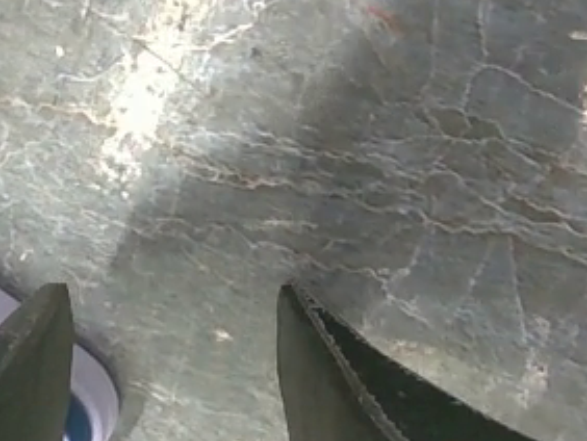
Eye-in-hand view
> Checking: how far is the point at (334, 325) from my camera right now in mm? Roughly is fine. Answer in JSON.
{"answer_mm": 121}
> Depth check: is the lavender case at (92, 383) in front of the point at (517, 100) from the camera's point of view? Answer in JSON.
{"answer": false}
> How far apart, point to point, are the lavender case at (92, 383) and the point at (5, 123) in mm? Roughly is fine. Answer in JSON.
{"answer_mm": 55}
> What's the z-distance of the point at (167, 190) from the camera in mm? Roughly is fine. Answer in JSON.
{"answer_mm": 150}
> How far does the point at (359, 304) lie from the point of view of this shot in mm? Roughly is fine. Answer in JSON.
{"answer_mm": 151}
